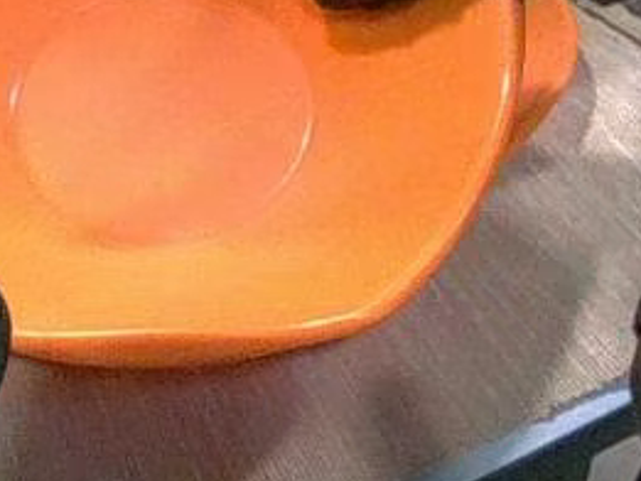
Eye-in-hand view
Input: I want to know how far the spot at (236,239) is from the spot at (276,60). Give it in inches.
Output: 2.6 inches.
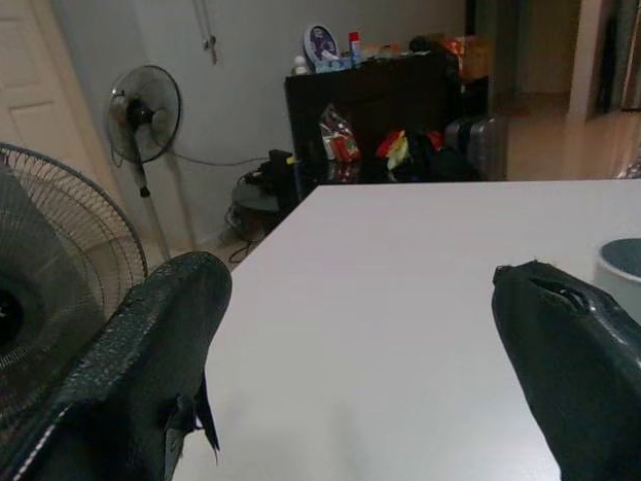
Input: I want to know how far the spot at (500,273) is from the spot at (118,329). Give it in inches.
Output: 3.2 inches.
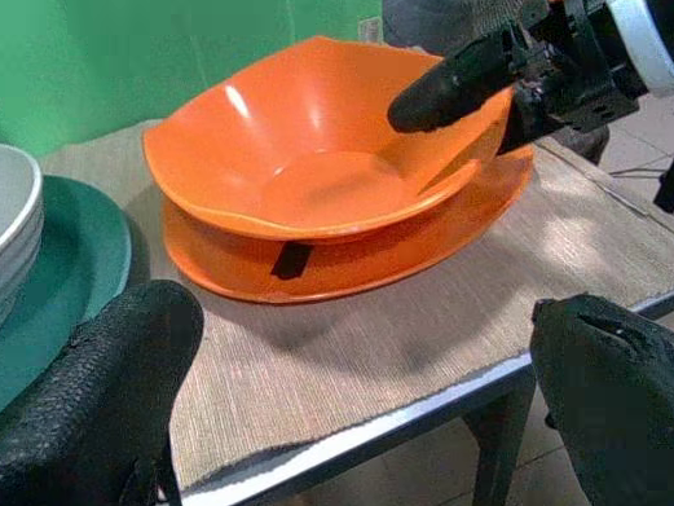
Input: I want to know how far the spot at (382,359) is from the spot at (494,242). Give it in inches.
Output: 3.6 inches.
